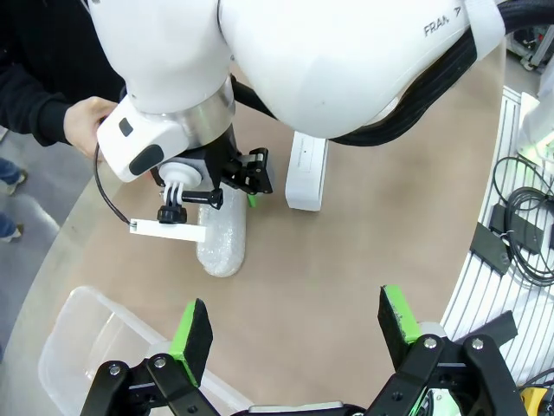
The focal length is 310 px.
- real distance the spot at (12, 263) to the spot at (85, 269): 186.4 cm
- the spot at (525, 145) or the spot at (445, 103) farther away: the spot at (525, 145)
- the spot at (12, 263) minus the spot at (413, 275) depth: 116.8 cm
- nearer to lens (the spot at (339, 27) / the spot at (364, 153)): the spot at (339, 27)
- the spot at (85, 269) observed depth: 50.3 cm
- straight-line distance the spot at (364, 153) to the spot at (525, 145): 50.6 cm
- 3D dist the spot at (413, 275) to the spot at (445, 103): 34.1 cm
